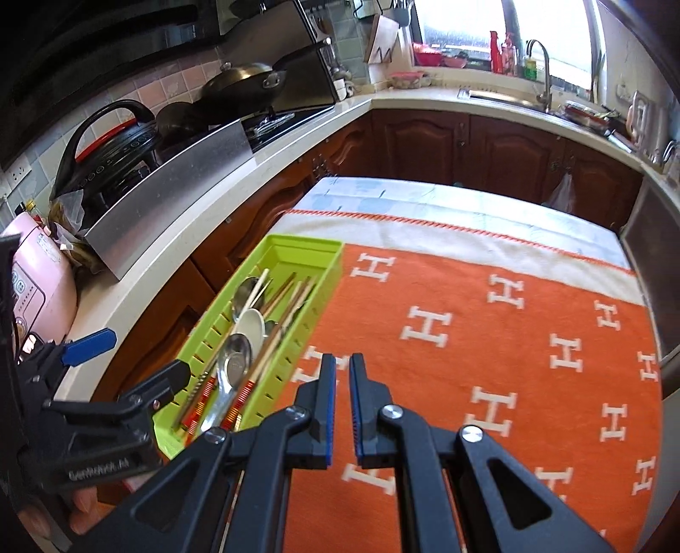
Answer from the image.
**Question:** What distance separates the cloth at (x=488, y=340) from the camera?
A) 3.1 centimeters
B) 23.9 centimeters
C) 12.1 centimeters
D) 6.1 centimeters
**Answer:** B)

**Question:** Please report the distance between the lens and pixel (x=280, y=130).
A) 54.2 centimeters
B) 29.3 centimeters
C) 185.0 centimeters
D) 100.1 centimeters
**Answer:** A)

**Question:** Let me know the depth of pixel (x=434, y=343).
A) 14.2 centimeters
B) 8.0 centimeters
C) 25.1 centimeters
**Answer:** C)

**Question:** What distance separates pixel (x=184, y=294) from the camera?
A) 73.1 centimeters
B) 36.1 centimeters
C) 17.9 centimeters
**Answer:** B)

